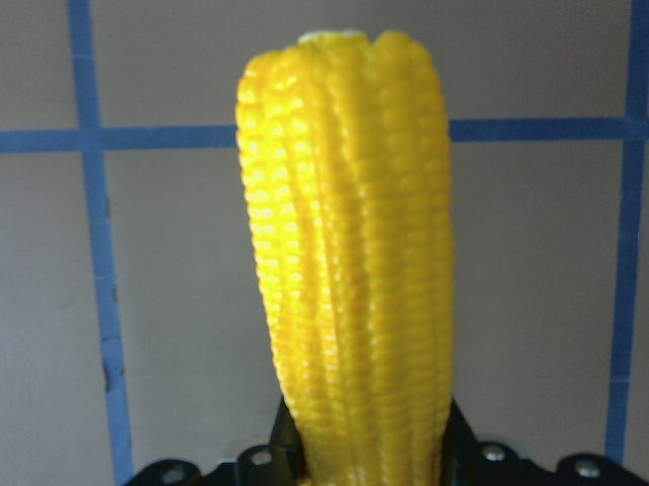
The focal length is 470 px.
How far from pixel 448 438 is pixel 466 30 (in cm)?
15.6

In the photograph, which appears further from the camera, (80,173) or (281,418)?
(80,173)

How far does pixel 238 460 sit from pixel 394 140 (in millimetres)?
83

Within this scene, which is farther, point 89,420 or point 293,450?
point 89,420

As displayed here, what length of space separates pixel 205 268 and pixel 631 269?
18.9 centimetres

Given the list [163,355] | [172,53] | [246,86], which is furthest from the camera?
[163,355]

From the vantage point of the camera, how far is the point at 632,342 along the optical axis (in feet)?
0.698

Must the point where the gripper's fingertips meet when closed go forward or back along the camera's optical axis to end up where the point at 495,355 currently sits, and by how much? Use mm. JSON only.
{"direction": "forward", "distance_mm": 53}

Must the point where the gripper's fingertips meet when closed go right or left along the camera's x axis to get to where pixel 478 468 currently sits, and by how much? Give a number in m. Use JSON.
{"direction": "right", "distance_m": 0.022}

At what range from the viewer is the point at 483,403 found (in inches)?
8.55

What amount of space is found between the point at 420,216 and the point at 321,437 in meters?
0.062

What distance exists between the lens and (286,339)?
0.116m

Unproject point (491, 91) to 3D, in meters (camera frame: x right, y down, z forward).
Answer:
(0.068, -0.063, 0.195)

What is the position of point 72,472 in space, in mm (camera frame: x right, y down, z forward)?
(-122, 110, 222)

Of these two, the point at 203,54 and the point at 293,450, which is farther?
the point at 203,54

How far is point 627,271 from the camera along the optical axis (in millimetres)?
208

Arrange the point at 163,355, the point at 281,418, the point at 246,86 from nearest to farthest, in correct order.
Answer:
the point at 246,86, the point at 281,418, the point at 163,355

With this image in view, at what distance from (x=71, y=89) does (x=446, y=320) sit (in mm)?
177

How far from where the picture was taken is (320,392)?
11.5 cm

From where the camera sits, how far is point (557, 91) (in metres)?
0.195

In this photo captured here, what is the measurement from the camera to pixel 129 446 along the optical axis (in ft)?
0.721

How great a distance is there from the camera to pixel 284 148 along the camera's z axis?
100 mm

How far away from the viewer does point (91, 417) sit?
21.7 cm

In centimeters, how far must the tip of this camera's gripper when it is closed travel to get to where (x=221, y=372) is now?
8.1

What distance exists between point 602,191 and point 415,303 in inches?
5.52

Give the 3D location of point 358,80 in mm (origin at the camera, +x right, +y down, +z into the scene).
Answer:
(6, -33, 96)

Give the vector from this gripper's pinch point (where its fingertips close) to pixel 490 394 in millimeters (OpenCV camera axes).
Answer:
(63, 12, 56)
